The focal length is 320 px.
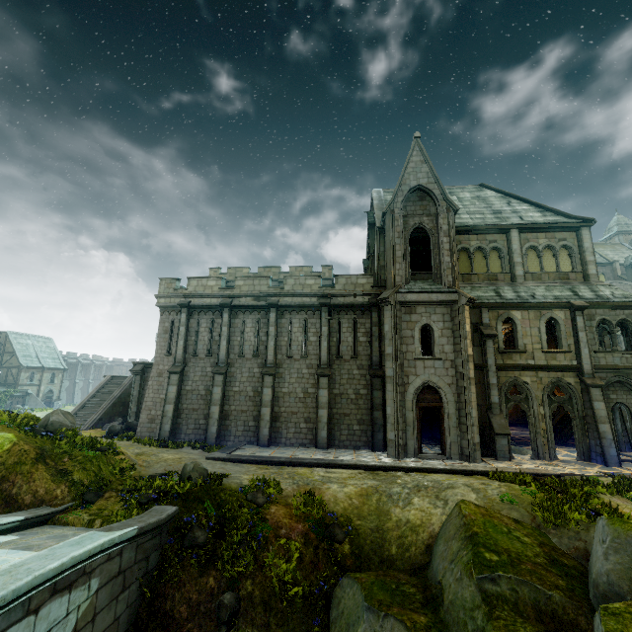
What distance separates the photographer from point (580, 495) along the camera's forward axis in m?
11.1

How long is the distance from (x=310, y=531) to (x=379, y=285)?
47.0ft

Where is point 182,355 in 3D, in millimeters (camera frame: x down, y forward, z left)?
(2583, 20922, 8859)

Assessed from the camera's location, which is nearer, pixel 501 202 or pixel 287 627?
pixel 287 627

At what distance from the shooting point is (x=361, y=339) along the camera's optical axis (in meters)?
20.2

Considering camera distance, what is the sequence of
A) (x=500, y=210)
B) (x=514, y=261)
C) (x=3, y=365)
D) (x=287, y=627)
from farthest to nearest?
1. (x=3, y=365)
2. (x=500, y=210)
3. (x=514, y=261)
4. (x=287, y=627)

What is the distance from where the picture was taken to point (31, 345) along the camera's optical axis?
188 feet

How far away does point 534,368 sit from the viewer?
57.1 feet

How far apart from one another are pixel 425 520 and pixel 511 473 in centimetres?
519

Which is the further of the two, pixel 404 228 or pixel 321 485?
pixel 404 228

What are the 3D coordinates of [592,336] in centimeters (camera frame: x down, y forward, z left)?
(112, 1752, -1535)

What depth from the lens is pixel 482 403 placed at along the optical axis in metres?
17.4

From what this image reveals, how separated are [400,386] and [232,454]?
932cm

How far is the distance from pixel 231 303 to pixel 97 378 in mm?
72264

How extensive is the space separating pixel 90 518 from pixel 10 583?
172 inches

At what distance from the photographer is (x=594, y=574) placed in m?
6.36

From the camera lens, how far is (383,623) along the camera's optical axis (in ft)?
22.2

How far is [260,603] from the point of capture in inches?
328

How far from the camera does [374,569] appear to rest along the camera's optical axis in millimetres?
9469

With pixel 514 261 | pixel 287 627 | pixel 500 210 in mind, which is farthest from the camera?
pixel 500 210

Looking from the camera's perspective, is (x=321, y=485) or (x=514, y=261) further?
(x=514, y=261)

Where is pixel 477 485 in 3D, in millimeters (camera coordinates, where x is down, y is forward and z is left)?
(6113, 11406, -5828)

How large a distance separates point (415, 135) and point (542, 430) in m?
18.7
